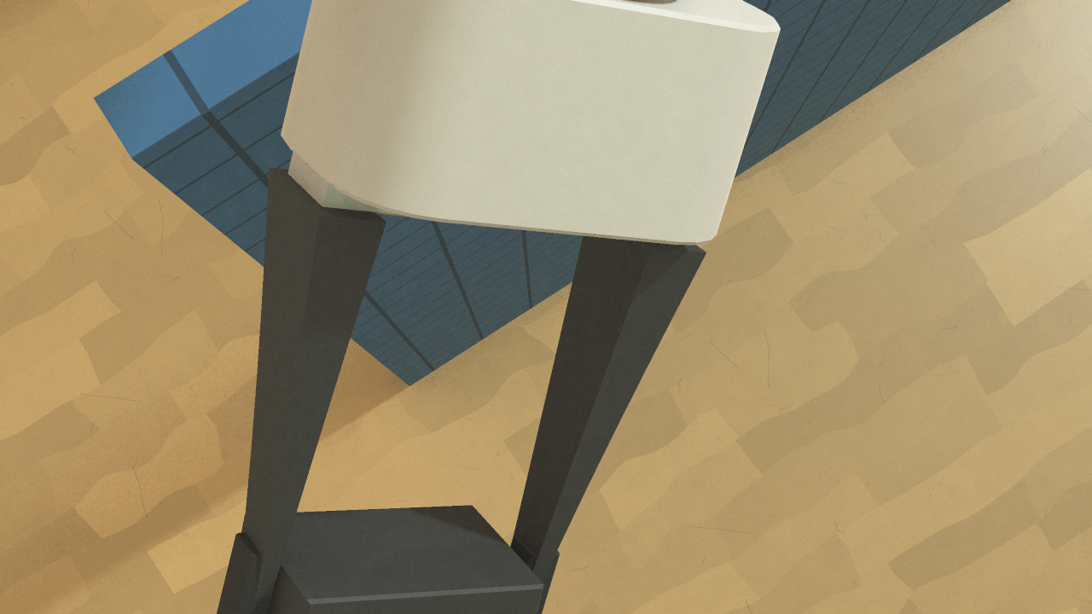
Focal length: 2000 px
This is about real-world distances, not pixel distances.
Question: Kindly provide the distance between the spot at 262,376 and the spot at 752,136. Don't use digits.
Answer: One hundred centimetres

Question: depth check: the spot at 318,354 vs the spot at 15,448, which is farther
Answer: The spot at 15,448

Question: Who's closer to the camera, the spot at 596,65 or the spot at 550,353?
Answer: The spot at 596,65

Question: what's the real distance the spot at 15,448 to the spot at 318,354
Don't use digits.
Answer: One hundred twenty-three centimetres

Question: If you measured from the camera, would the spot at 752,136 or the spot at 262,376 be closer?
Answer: The spot at 262,376

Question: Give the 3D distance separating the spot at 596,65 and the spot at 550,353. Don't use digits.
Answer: One hundred twenty centimetres

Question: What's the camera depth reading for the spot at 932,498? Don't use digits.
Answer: One hundred fifty-nine centimetres

